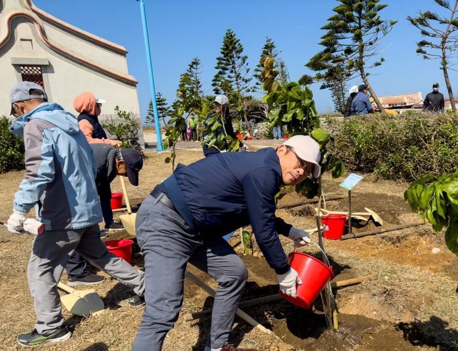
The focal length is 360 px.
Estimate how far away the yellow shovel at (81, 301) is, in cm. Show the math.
Endpoints: (60, 297), (104, 306)
Actual size ≈ 35.7 cm
Apparent size = √((104 - 60)² + (306 - 297)²) = 45 px
Depth = focal length · actual size / apparent size = 360 · 35.7 / 45 = 285.6 cm
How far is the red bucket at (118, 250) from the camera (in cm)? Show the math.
Endpoints: (104, 243), (133, 243)
Actual size ≈ 28.4 cm
Apparent size = 133 - 104 = 29 px
Depth = focal length · actual size / apparent size = 360 · 28.4 / 29 = 352.6 cm
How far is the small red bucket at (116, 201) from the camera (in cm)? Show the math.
Endpoints: (116, 192), (116, 209)
Actual size ≈ 28.1 cm
Apparent size = 209 - 192 = 17 px
Depth = focal length · actual size / apparent size = 360 · 28.1 / 17 = 595.1 cm
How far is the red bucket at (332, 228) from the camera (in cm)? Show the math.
Endpoints: (321, 221), (346, 221)
Actual size ≈ 29.8 cm
Apparent size = 346 - 321 = 25 px
Depth = focal length · actual size / apparent size = 360 · 29.8 / 25 = 429.1 cm
